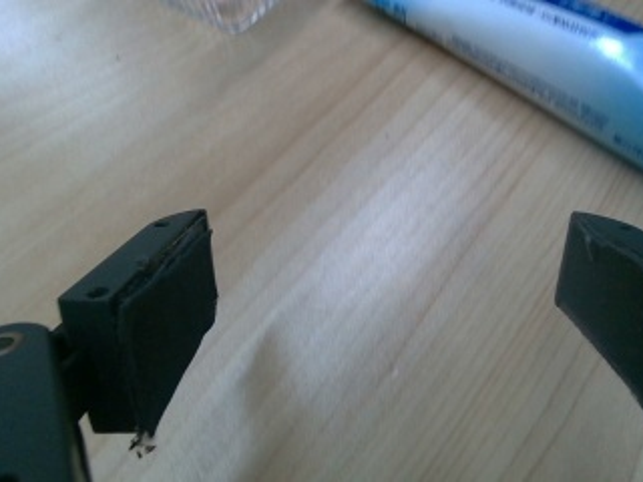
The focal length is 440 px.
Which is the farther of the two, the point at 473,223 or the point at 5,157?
the point at 5,157

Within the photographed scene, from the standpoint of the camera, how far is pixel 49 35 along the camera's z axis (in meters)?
0.202

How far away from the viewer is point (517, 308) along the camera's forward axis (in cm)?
12.8

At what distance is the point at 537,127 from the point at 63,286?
173 mm

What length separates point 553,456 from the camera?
109 mm

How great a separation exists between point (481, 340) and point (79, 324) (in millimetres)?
102

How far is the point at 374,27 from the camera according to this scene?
0.189 metres

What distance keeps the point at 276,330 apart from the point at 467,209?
74mm

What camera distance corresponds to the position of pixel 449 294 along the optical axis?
0.434 feet

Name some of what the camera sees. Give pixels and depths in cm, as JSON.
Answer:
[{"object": "tube", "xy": [627, 91], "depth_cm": 13.0}]

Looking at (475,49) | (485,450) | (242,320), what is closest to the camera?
(485,450)

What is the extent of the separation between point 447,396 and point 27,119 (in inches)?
7.29

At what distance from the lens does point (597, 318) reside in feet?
0.273

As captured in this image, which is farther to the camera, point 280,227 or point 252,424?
point 280,227

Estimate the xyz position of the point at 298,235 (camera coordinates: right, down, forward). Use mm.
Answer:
(-7, -2, 146)

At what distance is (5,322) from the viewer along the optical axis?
0.142 meters

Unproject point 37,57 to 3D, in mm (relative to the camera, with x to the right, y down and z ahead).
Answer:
(-120, -78, 196)

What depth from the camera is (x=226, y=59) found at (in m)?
0.187
